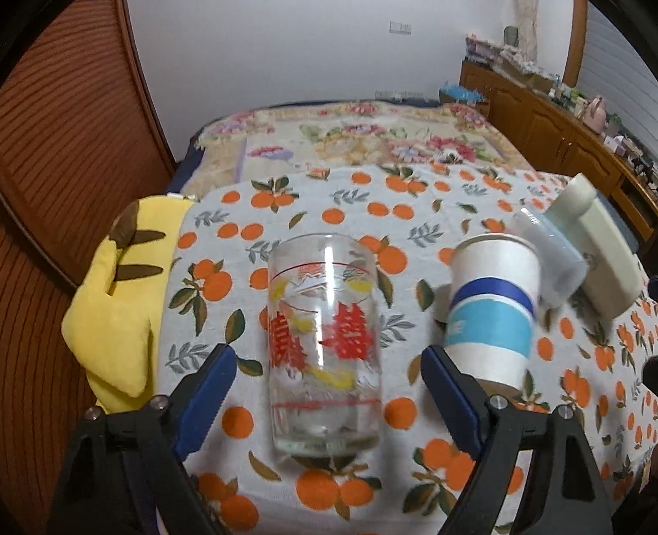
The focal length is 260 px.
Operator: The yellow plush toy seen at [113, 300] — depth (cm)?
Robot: Maybe 26.3 centimetres.
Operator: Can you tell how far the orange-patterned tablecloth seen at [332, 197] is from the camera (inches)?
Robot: Close to 9.9 inches.
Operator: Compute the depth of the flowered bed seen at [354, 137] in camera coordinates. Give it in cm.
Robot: It's about 86.7 centimetres away.
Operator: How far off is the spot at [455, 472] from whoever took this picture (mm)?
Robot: Maybe 110 millimetres.
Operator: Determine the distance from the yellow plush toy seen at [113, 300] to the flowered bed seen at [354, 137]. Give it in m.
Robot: Around 0.877 metres.
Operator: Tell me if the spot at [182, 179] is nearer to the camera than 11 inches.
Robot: no
